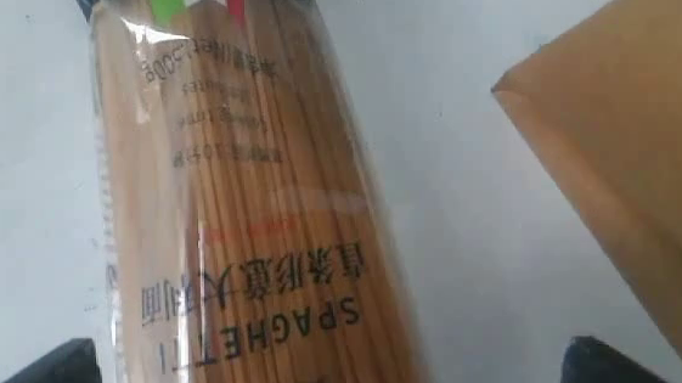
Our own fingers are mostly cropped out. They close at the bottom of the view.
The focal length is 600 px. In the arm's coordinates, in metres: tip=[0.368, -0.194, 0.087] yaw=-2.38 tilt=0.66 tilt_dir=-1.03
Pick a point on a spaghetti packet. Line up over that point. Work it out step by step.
Spaghetti packet: pixel (242, 235)
Spot straight below the gripper: (305, 382)
Gap right in the image ≈ -0.019 m
Gap up in the image ≈ 0.038 m
Image right, in the arm's axes = (cos(yaw), sin(yaw)) = (cos(-2.38), sin(-2.38)) = (-0.724, -0.690)
Image up, in the arm's axes = (-sin(yaw), cos(yaw)) = (0.690, -0.724)
Move = gap right * image right + gap up * image up = -0.019 * (-0.724, -0.690) + 0.038 * (0.690, -0.724) = (0.040, -0.014) m
Target = tip + move = (0.368, -0.194) + (0.040, -0.014) = (0.408, -0.208) m
Distance to move = sqrt(0.040^2 + (-0.014)^2) = 0.042 m
Lined up before the move (within 0.02 m)? 0.042 >= 0.02, so no
